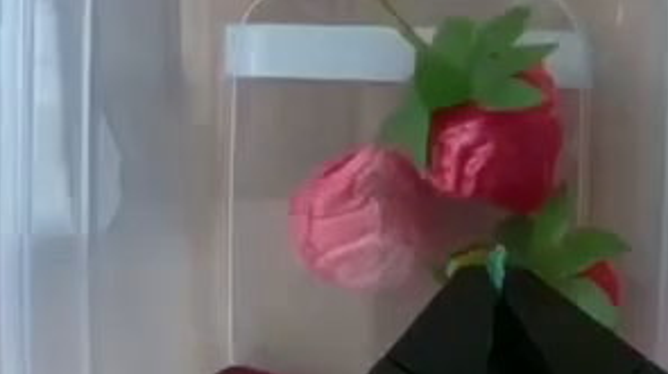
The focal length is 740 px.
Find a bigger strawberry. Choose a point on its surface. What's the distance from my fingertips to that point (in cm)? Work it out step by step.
Where the fingertips would meet: at (506, 304), depth ≈ 11.0 cm
Bigger strawberry: at (474, 125), depth ≈ 13.6 cm
Forward = object depth − fingertip depth = 13.6 − 11.0 = 2.6 cm
Right of the fingertips ≈ -0.3 cm
Down from the fingertips ≈ -2.8 cm
Straight-line distance = √(forward² + right² + down²) = √(2.6² + (-0.3)² + (-2.8)²) = 3.8 cm
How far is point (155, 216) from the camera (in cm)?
17.6
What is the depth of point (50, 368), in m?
0.178
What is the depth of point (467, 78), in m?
0.140
